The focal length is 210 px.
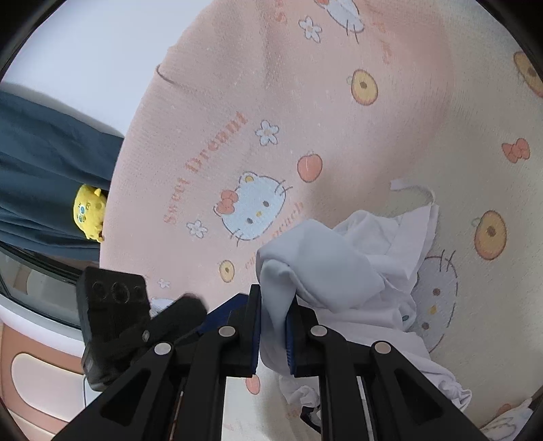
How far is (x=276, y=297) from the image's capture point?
9.6 centimetres

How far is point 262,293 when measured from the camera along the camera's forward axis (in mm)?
100

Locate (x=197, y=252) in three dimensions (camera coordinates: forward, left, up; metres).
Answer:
(0.559, 0.206, -0.057)

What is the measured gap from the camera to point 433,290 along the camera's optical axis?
0.175 m

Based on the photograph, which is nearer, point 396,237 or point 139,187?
point 396,237

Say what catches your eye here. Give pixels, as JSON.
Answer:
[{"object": "yellow plush toy", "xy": [89, 212]}]

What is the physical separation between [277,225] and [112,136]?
1.916 ft

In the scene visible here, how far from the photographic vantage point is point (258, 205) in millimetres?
488

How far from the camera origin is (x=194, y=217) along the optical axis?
0.506 meters

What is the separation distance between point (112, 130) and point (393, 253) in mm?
750

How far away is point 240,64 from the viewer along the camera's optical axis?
0.317m

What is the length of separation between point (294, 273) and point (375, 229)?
14.6 cm

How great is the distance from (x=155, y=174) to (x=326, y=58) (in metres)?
0.457

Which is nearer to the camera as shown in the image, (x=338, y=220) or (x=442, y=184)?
(x=442, y=184)

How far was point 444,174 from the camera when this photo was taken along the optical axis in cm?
19.1

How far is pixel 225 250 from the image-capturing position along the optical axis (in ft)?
1.765

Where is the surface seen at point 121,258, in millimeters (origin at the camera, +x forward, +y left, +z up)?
(562, 499, -89)

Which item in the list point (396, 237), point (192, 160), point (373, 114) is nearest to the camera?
point (396, 237)
